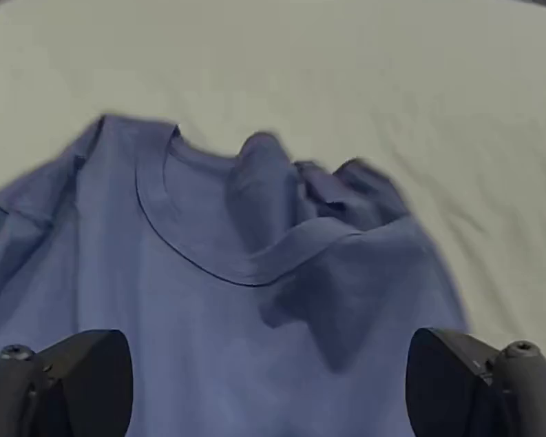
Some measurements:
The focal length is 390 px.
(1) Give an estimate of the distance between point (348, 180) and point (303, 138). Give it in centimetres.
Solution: 8.3 centimetres.
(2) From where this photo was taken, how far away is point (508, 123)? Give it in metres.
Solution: 0.364 metres.
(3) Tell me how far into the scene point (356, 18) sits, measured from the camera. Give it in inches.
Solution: 21.2 inches.
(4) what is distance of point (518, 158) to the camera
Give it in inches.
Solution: 12.8 inches.
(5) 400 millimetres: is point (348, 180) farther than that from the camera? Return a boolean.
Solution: False
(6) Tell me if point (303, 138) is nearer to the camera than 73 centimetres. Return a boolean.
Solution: True
